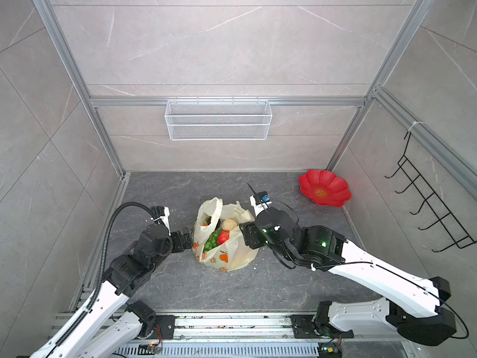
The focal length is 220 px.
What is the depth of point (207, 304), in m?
0.801
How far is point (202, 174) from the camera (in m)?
1.223
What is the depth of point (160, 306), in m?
0.799
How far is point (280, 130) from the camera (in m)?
1.056
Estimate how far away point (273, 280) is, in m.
0.858
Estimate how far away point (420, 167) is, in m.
0.733
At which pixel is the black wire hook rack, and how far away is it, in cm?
(433, 201), 68.4 cm
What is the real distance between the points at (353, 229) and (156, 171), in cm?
106.9
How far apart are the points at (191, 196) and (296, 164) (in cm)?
61.9
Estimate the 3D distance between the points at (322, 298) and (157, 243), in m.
0.677
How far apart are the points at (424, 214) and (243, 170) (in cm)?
77.4
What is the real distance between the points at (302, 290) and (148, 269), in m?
0.621
